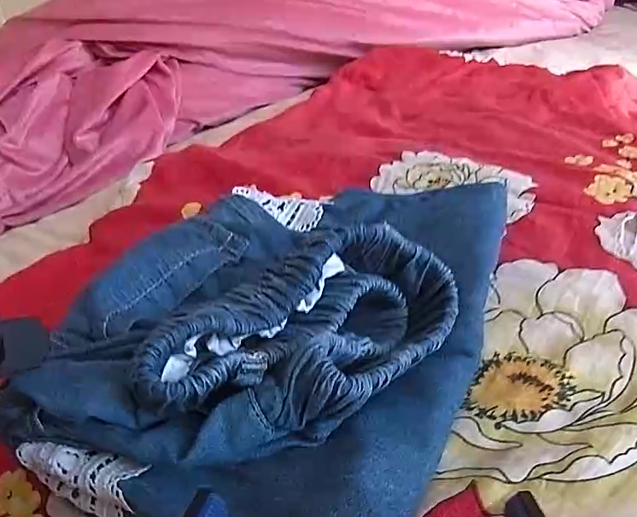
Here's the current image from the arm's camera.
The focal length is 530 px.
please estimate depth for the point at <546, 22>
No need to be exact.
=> I'd say 0.84 meters.
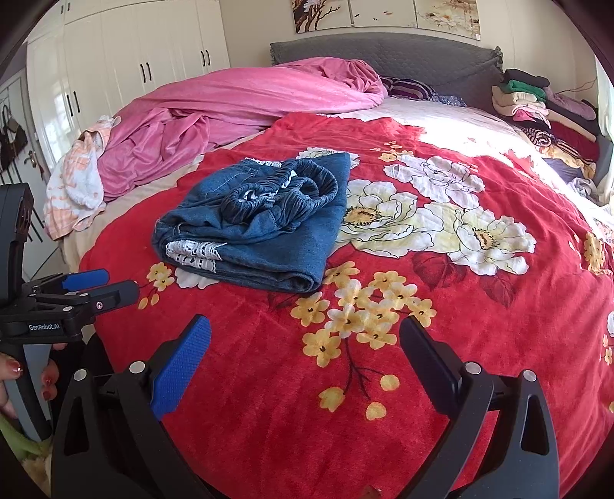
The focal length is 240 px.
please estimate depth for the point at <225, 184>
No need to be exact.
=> I'd say 0.25 meters.
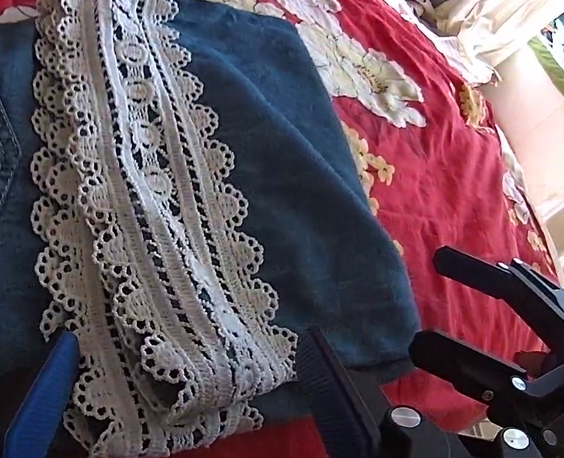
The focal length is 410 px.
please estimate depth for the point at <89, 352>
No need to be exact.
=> I'd say 0.11 meters.
